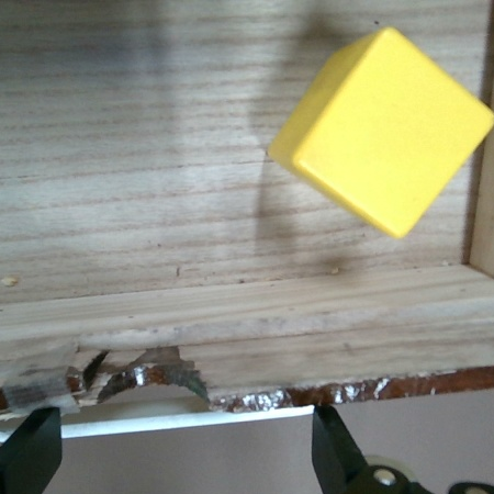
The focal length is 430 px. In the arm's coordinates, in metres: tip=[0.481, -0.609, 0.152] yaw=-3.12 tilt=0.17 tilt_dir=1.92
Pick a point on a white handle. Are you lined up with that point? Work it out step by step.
White handle: pixel (167, 418)
Spot straight below the gripper: (187, 402)
Error right in the image ≈ -0.009 m
Error up in the image ≈ -0.007 m
Image right, in the arm's axes = (cos(yaw), sin(yaw)) = (cos(-3.12), sin(-3.12)) = (-1.000, -0.022)
Image up, in the arm's axes = (-sin(yaw), cos(yaw)) = (0.022, -1.000)
Move = error right × image right + error up × image up = -0.009 × (-1.000, -0.022) + (-0.007) × (0.022, -1.000) = (0.009, 0.007) m
Target = tip + move = (0.481, -0.609) + (0.009, 0.007) = (0.490, -0.602) m
Length of the move = √(0.009² + 0.007²) = 0.011 m
Lined up (within 0.02 m)? 0.011 < 0.02, so yes
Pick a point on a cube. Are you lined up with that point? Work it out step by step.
Cube: pixel (384, 130)
Spot straight below the gripper: (187, 402)
Error right in the image ≈ 0.066 m
Error up in the image ≈ 0.110 m
Image right, in the arm's axes = (cos(yaw), sin(yaw)) = (cos(-3.12), sin(-3.12)) = (-1.000, -0.022)
Image up, in the arm's axes = (-sin(yaw), cos(yaw)) = (0.022, -1.000)
Move = error right × image right + error up × image up = 0.066 × (-1.000, -0.022) + 0.110 × (0.022, -1.000) = (-0.064, -0.111) m
Target = tip + move = (0.481, -0.609) + (-0.064, -0.111) = (0.417, -0.720) m
Length of the move = √((-0.064)² + (-0.111)²) = 0.128 m
Lined up (within 0.02 m)? 0.128 ≥ 0.02, so no
